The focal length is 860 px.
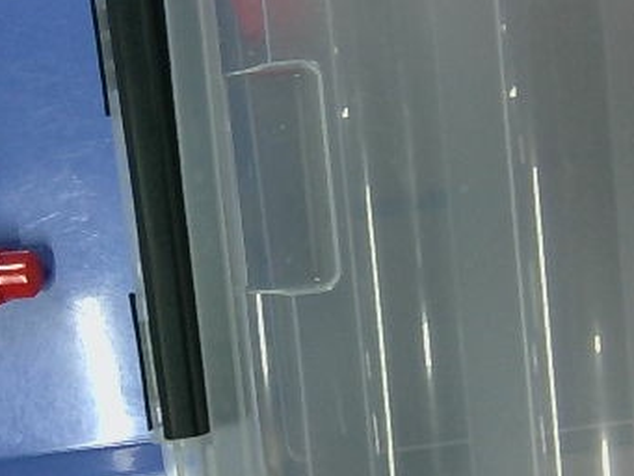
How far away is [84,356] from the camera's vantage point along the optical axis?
1.592 ft

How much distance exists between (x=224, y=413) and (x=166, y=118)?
112mm

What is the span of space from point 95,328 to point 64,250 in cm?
4.8

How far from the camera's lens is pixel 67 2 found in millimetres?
475

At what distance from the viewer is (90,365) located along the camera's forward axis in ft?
1.593

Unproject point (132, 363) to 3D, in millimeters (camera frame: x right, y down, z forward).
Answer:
(-105, 72, 487)

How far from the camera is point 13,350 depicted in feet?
1.584

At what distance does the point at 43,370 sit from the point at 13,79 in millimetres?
166

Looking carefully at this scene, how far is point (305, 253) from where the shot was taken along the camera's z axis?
1.084 ft

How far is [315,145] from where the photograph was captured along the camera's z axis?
13.03 inches

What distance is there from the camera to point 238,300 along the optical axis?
0.322 metres

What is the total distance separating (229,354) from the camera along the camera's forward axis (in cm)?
32.1

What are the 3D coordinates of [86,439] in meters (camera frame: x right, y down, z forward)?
(-0.133, 0.116, 0.487)

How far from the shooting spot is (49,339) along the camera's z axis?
1.587 feet

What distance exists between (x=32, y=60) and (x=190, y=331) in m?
0.238

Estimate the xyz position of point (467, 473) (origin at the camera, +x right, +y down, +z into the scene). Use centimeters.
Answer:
(5.9, 9.3, 34.2)

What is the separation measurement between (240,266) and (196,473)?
3.11 inches
